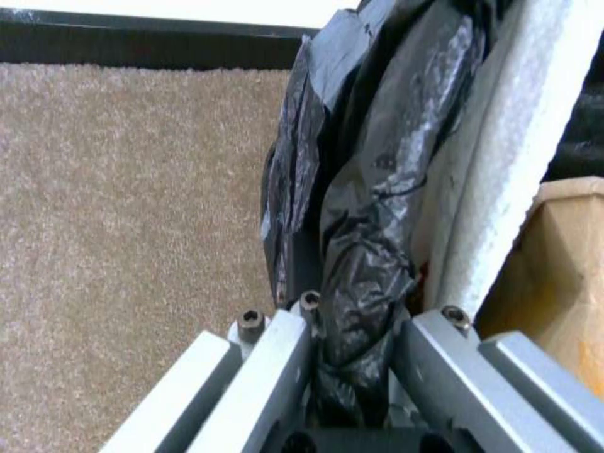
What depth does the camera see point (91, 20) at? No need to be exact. about 0.29 meters
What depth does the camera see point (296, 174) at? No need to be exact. about 0.14 meters
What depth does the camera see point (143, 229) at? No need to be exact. about 0.31 meters
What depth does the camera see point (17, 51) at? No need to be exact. about 0.30 meters
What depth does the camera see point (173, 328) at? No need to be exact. about 0.30 meters
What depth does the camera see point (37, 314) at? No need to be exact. about 0.28 meters
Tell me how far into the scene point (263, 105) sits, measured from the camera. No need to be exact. about 0.36 meters
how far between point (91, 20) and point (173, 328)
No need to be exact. about 0.24 meters
